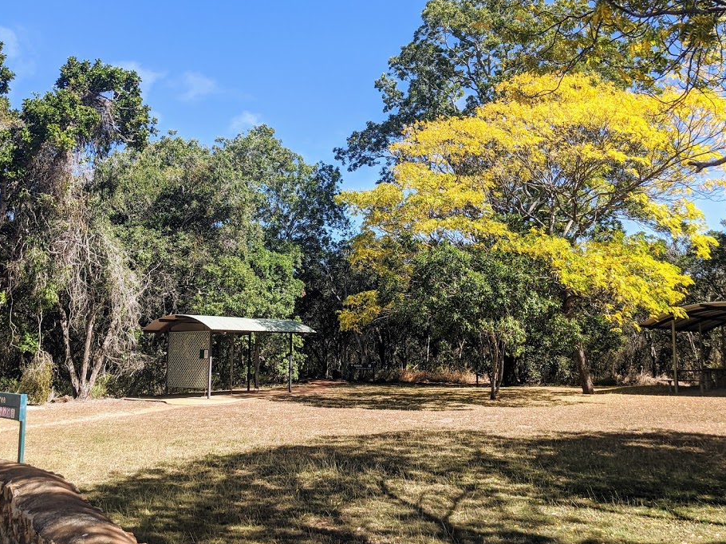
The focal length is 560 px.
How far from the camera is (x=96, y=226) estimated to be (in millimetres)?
15726

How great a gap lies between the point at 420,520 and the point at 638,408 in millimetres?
10095

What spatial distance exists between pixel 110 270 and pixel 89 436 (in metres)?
7.52

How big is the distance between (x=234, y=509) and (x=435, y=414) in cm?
759

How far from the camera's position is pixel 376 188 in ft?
53.2

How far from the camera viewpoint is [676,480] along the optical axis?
5553 millimetres

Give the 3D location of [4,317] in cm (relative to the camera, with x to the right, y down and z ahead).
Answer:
(-983, 126, 1519)

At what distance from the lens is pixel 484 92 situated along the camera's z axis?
22.4 m

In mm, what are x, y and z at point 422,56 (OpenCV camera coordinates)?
(2562, -9341, 24408)

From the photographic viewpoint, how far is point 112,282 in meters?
15.5

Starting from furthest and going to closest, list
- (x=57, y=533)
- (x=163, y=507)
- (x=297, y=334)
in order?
(x=297, y=334), (x=163, y=507), (x=57, y=533)

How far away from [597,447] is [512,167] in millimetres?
9936

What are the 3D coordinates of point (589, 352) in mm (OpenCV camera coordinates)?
(8426, 3008, 21226)

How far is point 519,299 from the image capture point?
42.6 ft

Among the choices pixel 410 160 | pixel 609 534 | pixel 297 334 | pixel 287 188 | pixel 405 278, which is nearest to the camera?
pixel 609 534

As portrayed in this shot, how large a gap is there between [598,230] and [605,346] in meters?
3.86

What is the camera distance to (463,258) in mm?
13054

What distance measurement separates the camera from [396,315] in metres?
16.6

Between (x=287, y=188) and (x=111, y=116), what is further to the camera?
(x=287, y=188)

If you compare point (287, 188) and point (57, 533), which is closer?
point (57, 533)

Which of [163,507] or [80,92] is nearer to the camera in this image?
[163,507]

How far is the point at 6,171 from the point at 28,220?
138 centimetres

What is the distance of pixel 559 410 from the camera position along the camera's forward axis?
41.8ft
